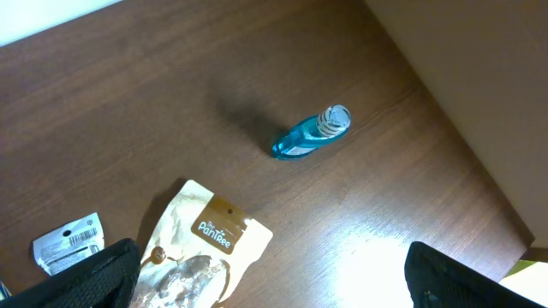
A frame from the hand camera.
[request] is the blue bottle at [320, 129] left or right of the cream packet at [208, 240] in this picture? Answer in JSON.
[reply] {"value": "right"}
[request] is the robot's gripper to the right of the barcode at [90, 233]? Answer in JSON.
[reply] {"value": true}
[request] If the robot picked up the blue bottle, which way would it have to carry it in the image to reach the cream packet, down or up? Answer in JSON.
[reply] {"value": "down"}
[request] With the blue bottle as the fixed target, is the barcode moved down or up in the image? Answer in JSON.
[reply] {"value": "up"}
